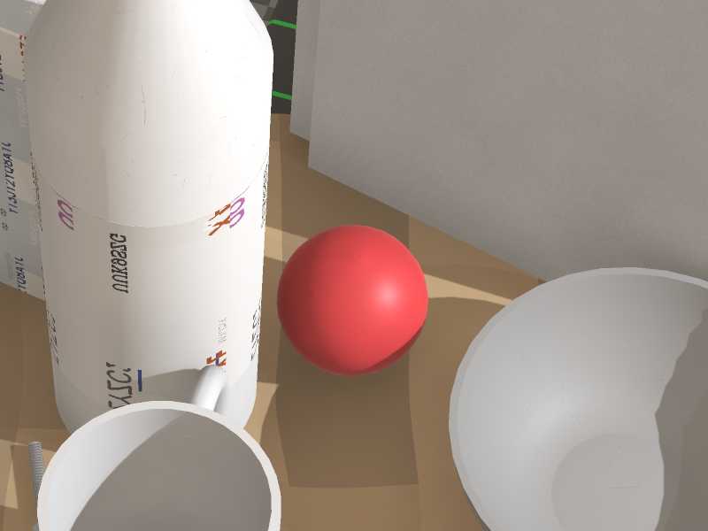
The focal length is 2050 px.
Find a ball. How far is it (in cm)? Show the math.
Location: (352, 300)
Edge pixels: (277, 300), (427, 300)
Size in the image = 427 − 277 = 150 px
True size ≈ 5.6 cm
Depth = focal length × true size / size in the image = 2050 × 5.6 / 150 = 76.5 cm
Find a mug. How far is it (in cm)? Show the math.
Location: (163, 469)
Edge pixels: (59, 447), (261, 447)
Size in the image = 261 − 59 = 202 px
True size ≈ 6.3 cm
Depth = focal length × true size / size in the image = 2050 × 6.3 / 202 = 63.9 cm
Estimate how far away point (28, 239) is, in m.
0.76
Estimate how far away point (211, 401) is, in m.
0.68
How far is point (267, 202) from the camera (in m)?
0.83
